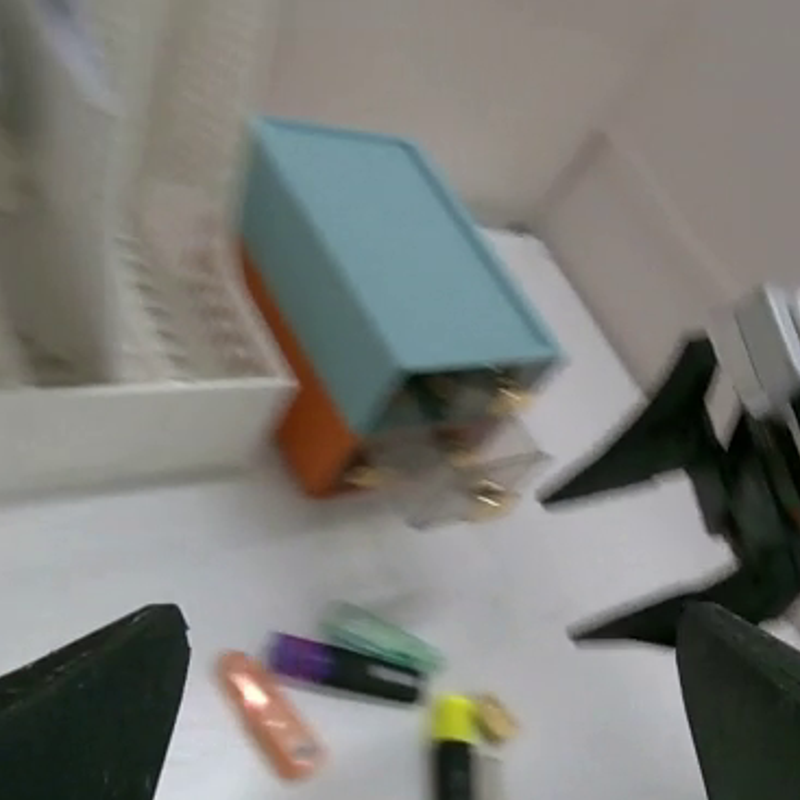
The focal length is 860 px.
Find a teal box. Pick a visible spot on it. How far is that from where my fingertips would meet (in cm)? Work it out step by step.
Where the fingertips would meet: pixel (425, 622), depth ≈ 14.9 cm
Teal box: pixel (397, 299), depth ≈ 55.5 cm
Forward = object depth − fingertip depth = 55.5 − 14.9 = 40.6 cm
Right of the fingertips ≈ -3.4 cm
Down from the fingertips ≈ -16.5 cm
Straight-line distance = √(forward² + right² + down²) = √(40.6² + (-3.4)² + (-16.5)²) = 44.0 cm
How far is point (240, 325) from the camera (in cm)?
57.7
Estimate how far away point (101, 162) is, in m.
0.359
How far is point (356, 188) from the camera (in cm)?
60.4
